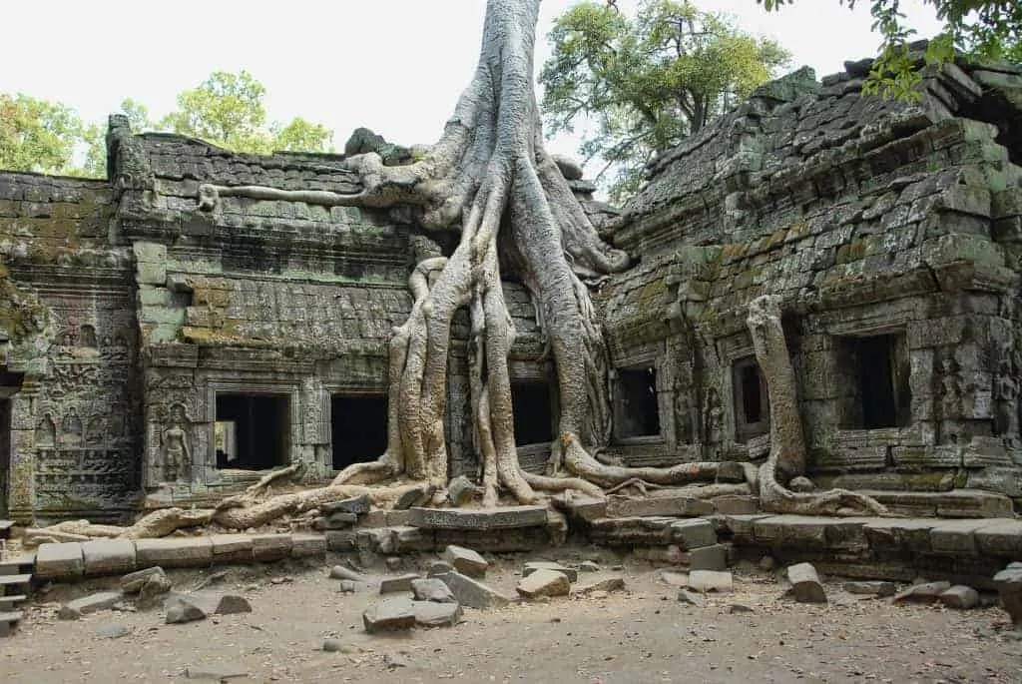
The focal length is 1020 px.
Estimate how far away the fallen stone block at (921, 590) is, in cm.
594.5
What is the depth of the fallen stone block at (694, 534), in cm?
777.3
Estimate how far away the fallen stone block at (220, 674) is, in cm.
485.5
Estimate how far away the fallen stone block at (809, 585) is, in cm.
621.5
